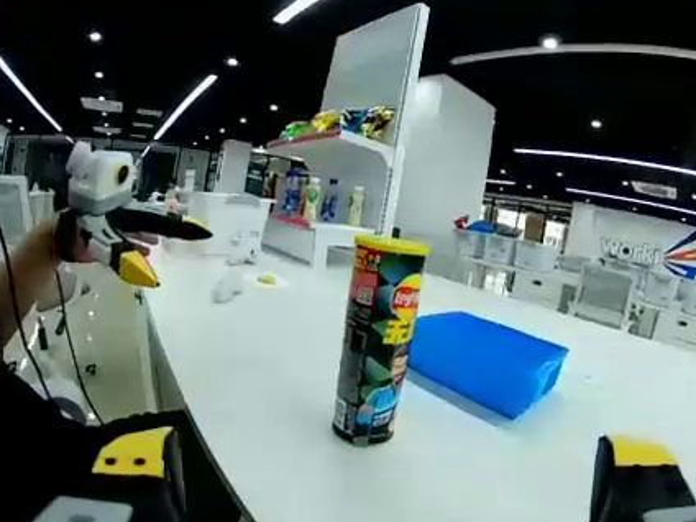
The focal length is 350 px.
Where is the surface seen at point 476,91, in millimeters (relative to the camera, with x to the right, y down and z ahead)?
(1572, -2177, 3791)

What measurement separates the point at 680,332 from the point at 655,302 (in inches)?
11.47

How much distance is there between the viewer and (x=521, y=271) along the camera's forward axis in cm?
246.2

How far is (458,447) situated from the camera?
0.323 m

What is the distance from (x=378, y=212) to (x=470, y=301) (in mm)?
607

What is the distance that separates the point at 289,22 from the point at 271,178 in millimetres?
1887

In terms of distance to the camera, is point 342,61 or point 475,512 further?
point 342,61

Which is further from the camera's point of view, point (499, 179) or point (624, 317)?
point (499, 179)

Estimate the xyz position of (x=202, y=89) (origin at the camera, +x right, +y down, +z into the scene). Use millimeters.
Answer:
(-2227, -2551, 4409)

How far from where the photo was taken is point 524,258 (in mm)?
2570

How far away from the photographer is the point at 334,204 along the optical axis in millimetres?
1677

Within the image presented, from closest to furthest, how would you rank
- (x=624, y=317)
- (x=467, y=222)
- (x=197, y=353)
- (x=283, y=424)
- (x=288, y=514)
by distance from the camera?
(x=288, y=514)
(x=283, y=424)
(x=197, y=353)
(x=624, y=317)
(x=467, y=222)

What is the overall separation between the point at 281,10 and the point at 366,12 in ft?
2.866

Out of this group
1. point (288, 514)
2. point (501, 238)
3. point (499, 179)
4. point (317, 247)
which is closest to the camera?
point (288, 514)

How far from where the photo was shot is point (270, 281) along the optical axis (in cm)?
96.8

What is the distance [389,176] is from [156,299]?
3.617 ft

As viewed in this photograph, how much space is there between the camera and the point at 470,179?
3558 millimetres

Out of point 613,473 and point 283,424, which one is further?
point 283,424

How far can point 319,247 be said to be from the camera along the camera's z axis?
132.4 cm

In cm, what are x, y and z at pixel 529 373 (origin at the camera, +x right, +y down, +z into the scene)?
(21.9, 13.8, 36.5)

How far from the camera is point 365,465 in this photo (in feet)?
0.944

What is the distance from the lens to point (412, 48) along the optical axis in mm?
1401

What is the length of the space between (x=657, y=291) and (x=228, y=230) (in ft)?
8.477
